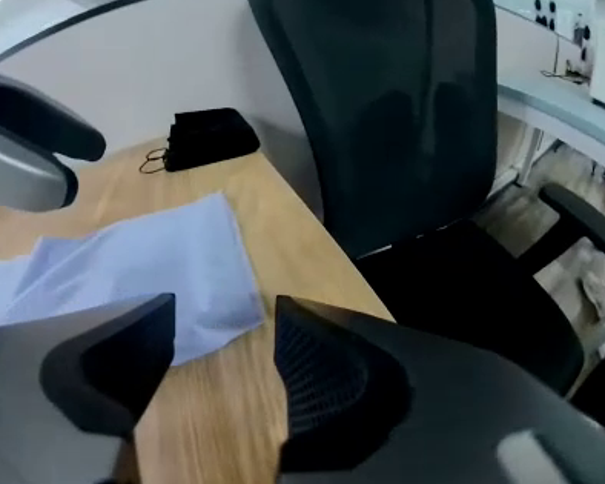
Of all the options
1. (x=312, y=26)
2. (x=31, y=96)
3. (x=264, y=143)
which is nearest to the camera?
(x=31, y=96)

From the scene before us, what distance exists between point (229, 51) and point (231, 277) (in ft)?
1.216

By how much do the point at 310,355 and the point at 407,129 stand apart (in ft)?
1.272

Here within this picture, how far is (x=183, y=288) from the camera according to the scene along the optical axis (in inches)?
5.37

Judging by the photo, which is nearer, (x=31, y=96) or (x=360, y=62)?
(x=31, y=96)

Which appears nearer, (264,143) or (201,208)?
(201,208)

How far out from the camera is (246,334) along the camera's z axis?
12.2cm

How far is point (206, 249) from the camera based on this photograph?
0.159 metres

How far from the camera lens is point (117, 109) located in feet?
0.846

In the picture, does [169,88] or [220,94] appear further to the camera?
[220,94]

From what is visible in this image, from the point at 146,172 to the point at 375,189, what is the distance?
14.16 inches

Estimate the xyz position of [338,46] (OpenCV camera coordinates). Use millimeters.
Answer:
(69, -261, 261)

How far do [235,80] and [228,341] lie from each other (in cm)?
39.8

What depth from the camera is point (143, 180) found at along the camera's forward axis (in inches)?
8.93

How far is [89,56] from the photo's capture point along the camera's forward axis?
17.6 cm

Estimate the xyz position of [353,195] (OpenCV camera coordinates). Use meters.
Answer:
(0.087, -0.074, 0.395)

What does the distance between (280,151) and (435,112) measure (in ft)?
0.987

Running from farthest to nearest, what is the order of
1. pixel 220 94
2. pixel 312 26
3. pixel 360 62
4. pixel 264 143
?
pixel 264 143, pixel 220 94, pixel 360 62, pixel 312 26

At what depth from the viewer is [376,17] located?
0.254 metres

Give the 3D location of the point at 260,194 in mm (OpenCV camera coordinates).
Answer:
(-37, -43, 207)

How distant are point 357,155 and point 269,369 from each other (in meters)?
0.325

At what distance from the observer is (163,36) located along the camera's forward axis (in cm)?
21.9

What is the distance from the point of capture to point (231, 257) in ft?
0.510
